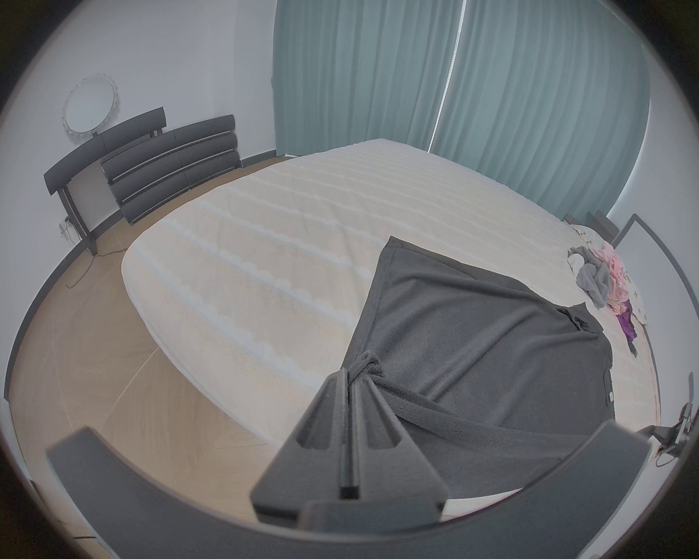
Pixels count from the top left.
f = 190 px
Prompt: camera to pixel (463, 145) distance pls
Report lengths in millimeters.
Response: 1095 mm

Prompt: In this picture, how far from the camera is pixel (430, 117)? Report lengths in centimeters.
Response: 106.6 cm

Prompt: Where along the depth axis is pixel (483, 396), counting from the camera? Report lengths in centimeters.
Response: 15.5 cm

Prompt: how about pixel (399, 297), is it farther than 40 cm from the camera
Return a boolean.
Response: false

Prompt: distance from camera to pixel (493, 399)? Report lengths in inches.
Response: 6.0 in

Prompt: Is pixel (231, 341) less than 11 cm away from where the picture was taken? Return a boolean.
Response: false

